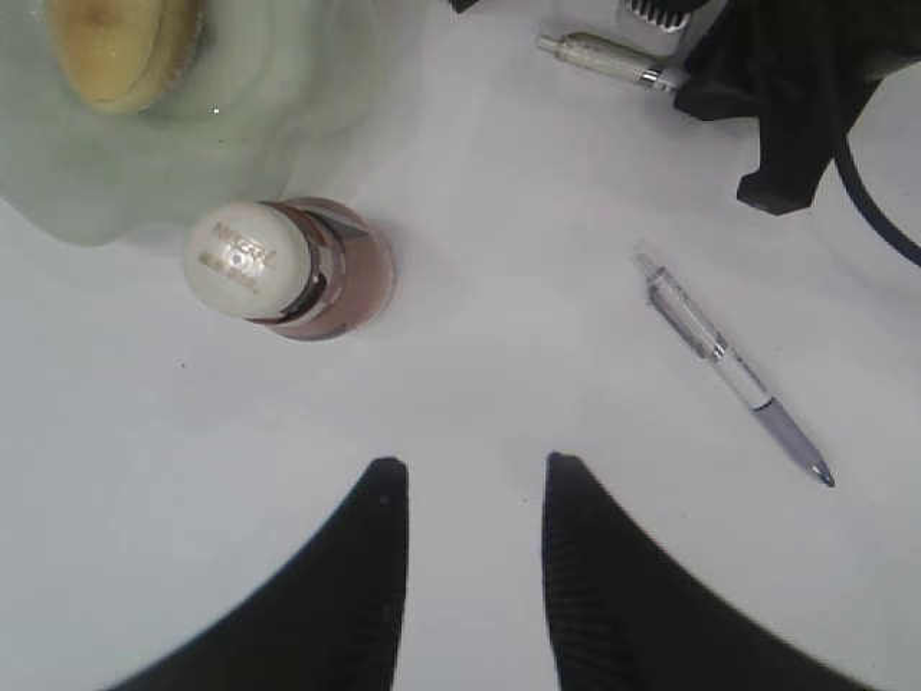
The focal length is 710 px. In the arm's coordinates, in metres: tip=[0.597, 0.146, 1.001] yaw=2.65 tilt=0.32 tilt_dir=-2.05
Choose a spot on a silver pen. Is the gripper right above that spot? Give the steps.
Silver pen: pixel (672, 303)
Where the gripper would land: (469, 364)
Offset right in the image ≈ 0.099 m
Offset up in the image ≈ 0.031 m
Image right, in the arm's axes = (cos(yaw), sin(yaw)) = (cos(2.65), sin(2.65)) = (-0.882, 0.472)
Image up, in the arm's axes = (-sin(yaw), cos(yaw)) = (-0.472, -0.882)
Move = offset right * image right + offset up * image up = 0.099 * (-0.882, 0.472) + 0.031 * (-0.472, -0.882) = (-0.102, 0.019) m
Goal = tip + move = (0.597, 0.146) + (-0.102, 0.019) = (0.495, 0.165) m
Distance to move = sqrt((-0.102)^2 + 0.019^2) = 0.104 m
Lined up (within 0.02 m)? 0.104 >= 0.02, so no
